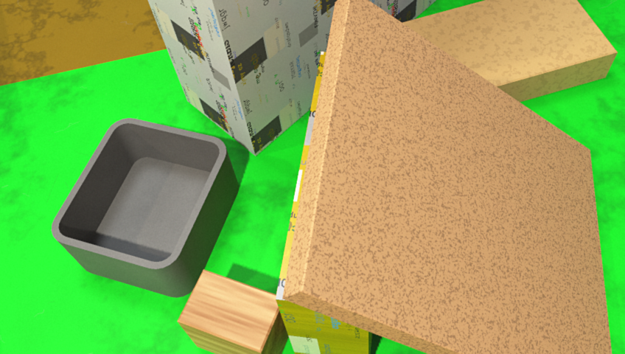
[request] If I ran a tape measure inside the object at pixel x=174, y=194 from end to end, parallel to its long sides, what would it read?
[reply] ~7 cm
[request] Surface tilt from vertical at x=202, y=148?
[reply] ~0°
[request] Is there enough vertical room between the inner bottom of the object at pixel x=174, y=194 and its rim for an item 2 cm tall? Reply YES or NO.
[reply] YES
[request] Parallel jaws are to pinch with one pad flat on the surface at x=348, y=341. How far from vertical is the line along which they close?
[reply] ~90°
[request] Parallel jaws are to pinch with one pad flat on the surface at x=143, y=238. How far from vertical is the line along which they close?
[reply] ~0°
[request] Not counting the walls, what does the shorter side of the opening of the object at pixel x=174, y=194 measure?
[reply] ~6 cm
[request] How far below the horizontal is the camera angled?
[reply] ~58°
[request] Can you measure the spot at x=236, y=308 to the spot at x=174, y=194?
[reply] ~10 cm
